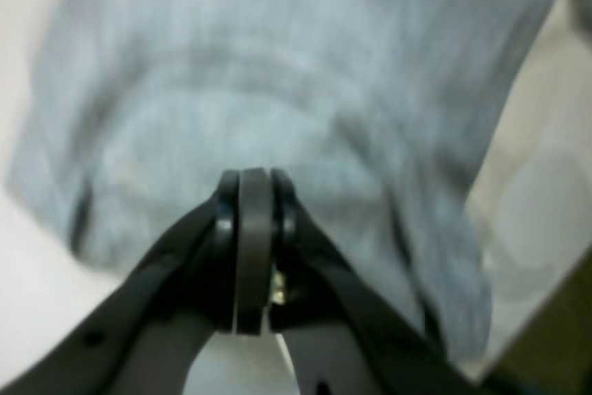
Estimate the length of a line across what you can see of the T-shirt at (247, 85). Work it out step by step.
Actual size: about 22.9 cm
Opposite edges: (47, 32), (487, 149)
Size in pixels = sqrt((487 - 47)^2 + (149 - 32)^2) = 455 px
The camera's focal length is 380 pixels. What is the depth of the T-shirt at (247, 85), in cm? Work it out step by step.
Depth = focal length * actual size / size in pixels = 380 * 22.9 / 455 = 19.1 cm
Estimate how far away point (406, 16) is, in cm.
19.2
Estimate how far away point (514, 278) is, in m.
0.201
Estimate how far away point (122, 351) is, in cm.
5.9
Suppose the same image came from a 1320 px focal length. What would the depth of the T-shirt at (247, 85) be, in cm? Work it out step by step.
Depth = focal length * actual size / size in pixels = 1320 * 22.9 / 455 = 66.4 cm
